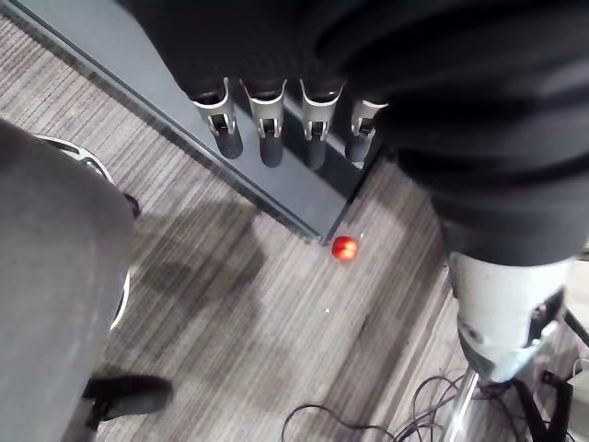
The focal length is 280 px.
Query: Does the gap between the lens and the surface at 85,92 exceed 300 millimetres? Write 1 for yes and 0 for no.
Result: 1
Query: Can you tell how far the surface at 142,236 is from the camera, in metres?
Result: 0.560 metres
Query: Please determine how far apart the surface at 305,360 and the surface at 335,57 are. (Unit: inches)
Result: 28.4 inches
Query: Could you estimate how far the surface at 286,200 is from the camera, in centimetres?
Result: 51.3 centimetres
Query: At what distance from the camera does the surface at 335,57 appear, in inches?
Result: 2.4 inches
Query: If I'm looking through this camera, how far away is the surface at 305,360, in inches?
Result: 27.1 inches
